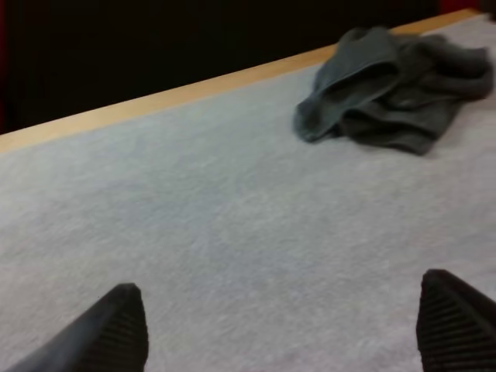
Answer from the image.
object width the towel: 21.7 cm
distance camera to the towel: 57.3 cm
